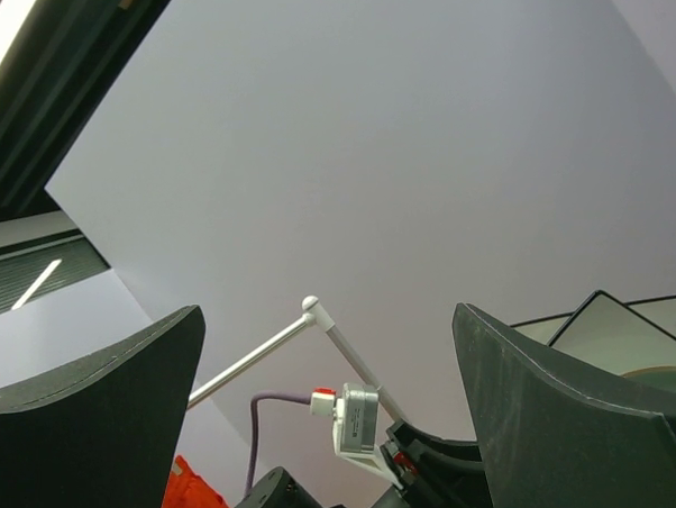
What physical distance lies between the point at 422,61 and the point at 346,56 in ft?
0.458

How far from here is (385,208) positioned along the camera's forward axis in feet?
2.814

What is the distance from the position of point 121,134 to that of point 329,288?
618 millimetres

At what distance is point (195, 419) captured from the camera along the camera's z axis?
1.139 m

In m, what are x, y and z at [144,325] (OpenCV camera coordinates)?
(-0.522, 0.192, 1.186)

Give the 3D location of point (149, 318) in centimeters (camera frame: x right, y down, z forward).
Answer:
(-51.9, 17.8, 121.6)

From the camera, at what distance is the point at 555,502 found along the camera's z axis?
0.256ft

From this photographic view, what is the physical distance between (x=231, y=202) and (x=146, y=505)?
91.7cm

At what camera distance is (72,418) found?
7.9 cm

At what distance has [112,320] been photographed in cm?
112.4

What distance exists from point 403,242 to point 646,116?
1.442 feet

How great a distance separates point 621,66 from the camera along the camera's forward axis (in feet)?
2.147

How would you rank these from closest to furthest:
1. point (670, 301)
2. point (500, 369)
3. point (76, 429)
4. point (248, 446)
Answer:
point (76, 429)
point (500, 369)
point (670, 301)
point (248, 446)

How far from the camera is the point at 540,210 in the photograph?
2.480ft

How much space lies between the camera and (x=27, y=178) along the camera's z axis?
2.949 m

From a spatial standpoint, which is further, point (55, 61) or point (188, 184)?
point (55, 61)

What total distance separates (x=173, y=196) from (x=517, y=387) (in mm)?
1056

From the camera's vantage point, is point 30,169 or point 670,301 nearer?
point 670,301

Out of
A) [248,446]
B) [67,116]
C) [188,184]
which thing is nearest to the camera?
[188,184]

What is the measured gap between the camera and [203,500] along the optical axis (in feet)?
2.909

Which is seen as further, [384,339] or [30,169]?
[30,169]

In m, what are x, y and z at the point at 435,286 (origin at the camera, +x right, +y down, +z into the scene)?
(0.191, 0.063, 0.867)
